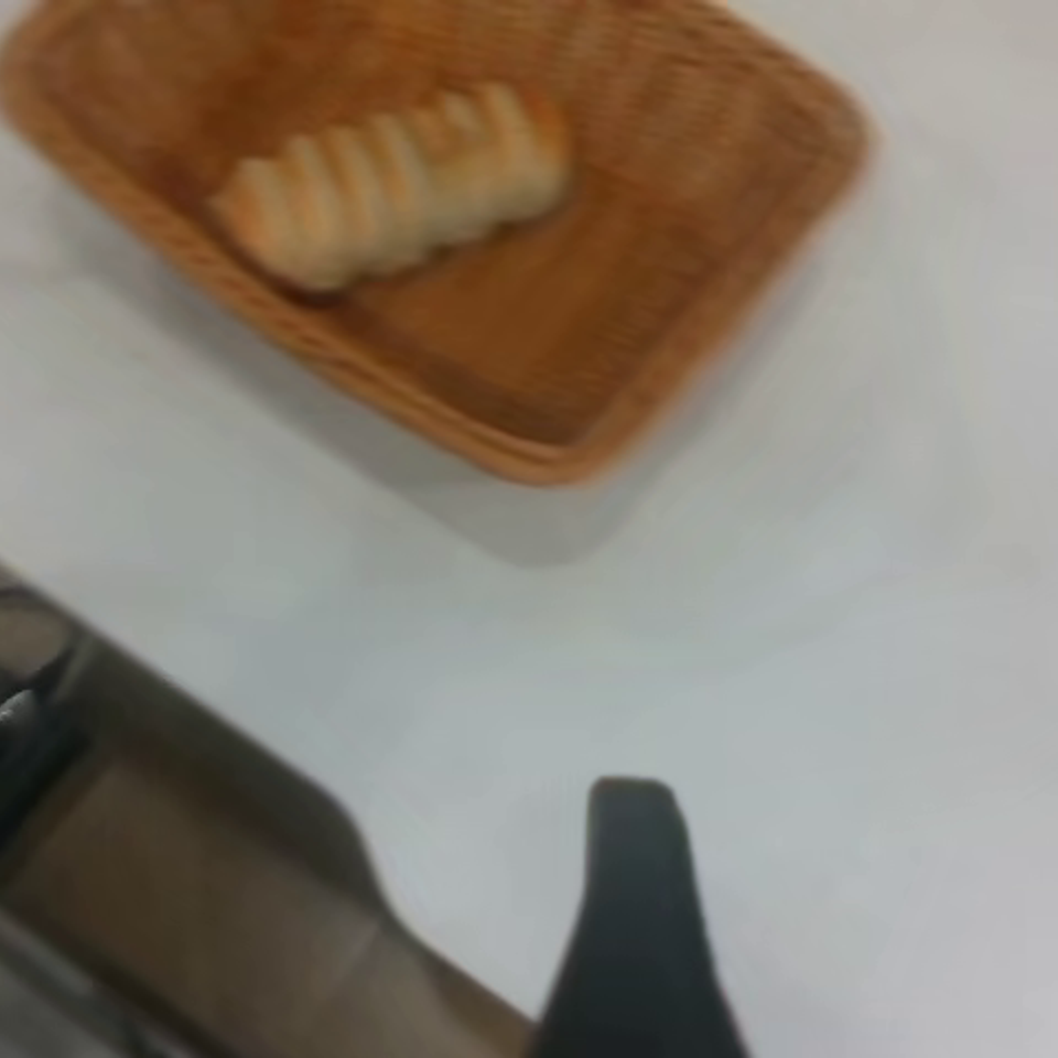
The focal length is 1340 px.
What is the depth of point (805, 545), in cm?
54.0
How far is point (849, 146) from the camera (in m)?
0.49
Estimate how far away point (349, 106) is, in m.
0.59
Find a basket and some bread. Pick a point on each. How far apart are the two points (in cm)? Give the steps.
Basket: at (530, 347), depth ≈ 55.2 cm
Bread: at (360, 199), depth ≈ 52.3 cm
Offset across the image ≈ 8.6 cm
Depth offset = 55.2 − 52.3 = 2.9 cm
Straight-line distance = √(offset across the image² + depth offset²) = √(8.6² + 2.9²) = 9.1 cm
